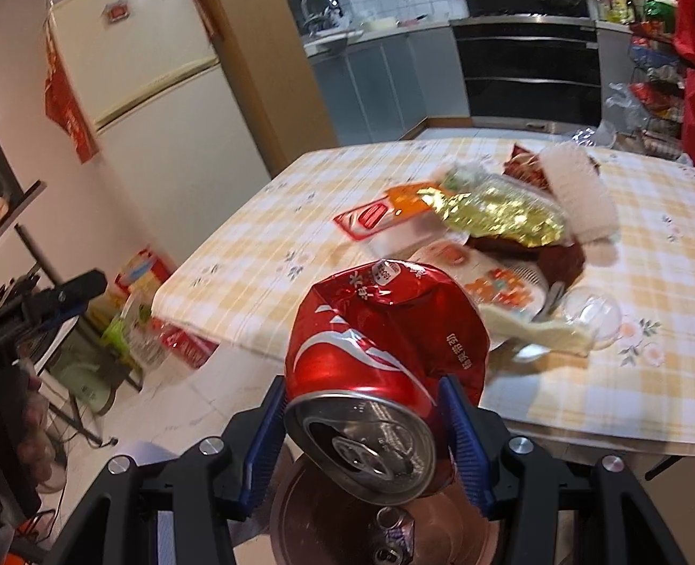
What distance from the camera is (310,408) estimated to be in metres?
0.093

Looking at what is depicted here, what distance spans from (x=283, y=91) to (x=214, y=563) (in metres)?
1.286

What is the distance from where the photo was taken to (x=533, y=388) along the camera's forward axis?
234 mm

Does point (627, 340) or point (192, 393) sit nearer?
point (627, 340)

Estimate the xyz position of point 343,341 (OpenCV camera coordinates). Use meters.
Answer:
(-0.001, 0.018, 0.100)

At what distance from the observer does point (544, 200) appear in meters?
0.285

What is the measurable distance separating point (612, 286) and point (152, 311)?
2.383 ft

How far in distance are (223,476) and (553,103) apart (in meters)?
2.263

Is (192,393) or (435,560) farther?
(192,393)

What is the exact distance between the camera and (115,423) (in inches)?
40.39

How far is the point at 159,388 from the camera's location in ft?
3.581

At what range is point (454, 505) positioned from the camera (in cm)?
44.1

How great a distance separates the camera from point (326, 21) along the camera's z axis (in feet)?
5.943

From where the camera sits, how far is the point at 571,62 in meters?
1.242

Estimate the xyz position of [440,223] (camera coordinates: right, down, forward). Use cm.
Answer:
(11.2, -7.2, 38.5)

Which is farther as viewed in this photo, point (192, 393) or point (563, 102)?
point (563, 102)

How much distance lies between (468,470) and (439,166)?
1.904 feet
